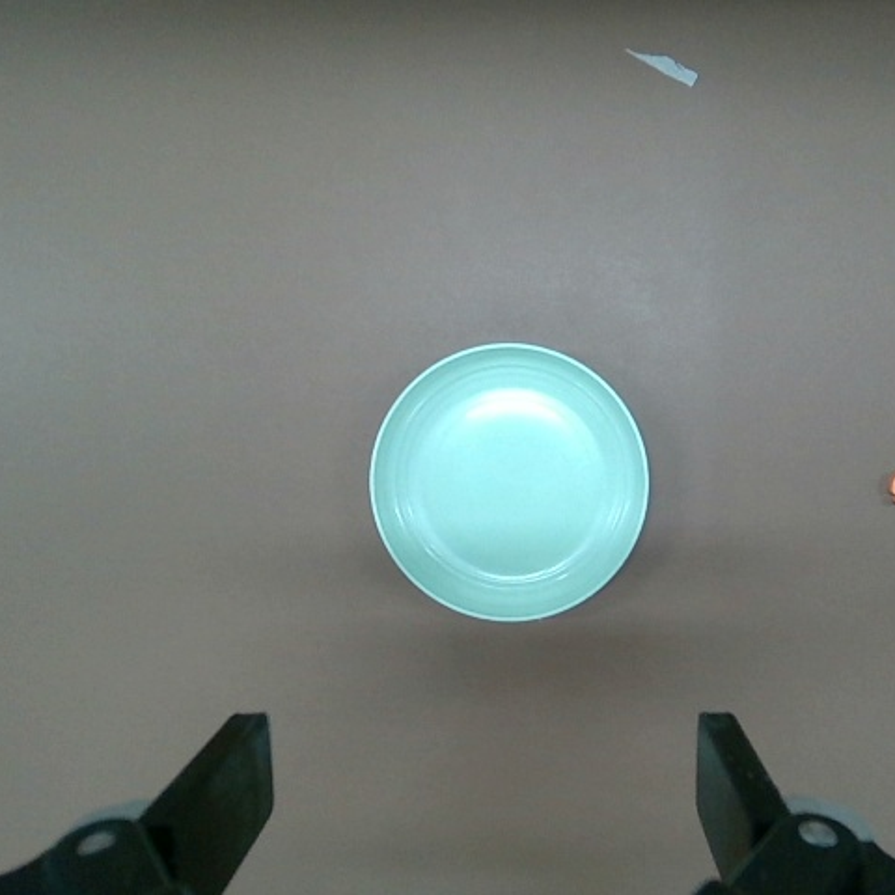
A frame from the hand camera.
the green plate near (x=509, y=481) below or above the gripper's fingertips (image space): above
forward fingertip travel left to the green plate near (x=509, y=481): 15 in
